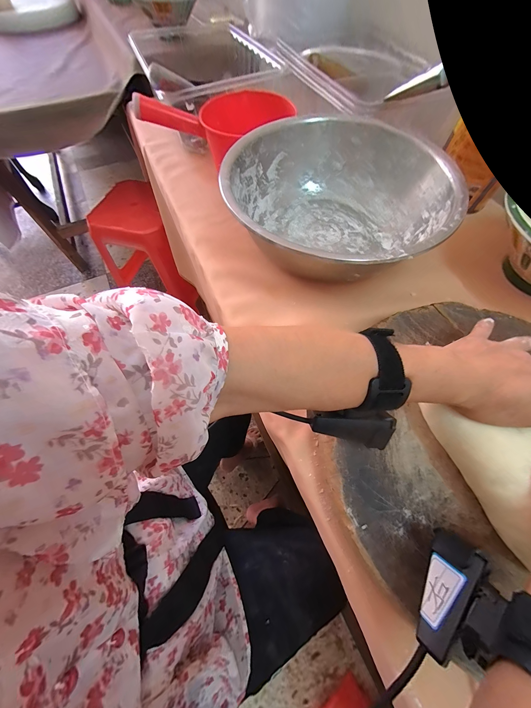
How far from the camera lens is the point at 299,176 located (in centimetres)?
47.8

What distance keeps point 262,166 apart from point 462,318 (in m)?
0.411

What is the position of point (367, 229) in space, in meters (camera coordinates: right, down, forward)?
(0.191, -0.232, 0.453)

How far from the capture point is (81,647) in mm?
143

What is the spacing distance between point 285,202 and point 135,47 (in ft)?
1.949

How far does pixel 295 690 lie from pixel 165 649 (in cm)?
82.3

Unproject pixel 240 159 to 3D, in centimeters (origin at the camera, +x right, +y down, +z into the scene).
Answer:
(-4.0, -31.1, 38.8)

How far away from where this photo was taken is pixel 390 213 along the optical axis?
452mm

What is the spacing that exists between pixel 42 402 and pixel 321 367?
0.139 meters

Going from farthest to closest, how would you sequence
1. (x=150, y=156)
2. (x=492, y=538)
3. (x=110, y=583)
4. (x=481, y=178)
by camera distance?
(x=150, y=156) → (x=481, y=178) → (x=492, y=538) → (x=110, y=583)

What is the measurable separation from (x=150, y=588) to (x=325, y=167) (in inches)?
26.69

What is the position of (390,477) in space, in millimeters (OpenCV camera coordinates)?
(122, 121, 238)

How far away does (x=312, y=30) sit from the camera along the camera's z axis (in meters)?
0.629

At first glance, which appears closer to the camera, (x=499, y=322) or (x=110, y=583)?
(x=110, y=583)

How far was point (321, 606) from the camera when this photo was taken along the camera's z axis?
1.187ft

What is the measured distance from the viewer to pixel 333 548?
25.2 cm

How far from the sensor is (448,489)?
0.231 m

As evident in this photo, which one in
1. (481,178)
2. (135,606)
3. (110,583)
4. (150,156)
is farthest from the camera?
(150,156)

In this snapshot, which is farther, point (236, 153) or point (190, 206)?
point (190, 206)

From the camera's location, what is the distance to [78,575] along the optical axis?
0.480 feet

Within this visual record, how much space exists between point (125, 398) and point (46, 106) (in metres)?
1.096

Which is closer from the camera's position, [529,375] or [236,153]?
[529,375]

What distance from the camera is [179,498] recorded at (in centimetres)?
34.0
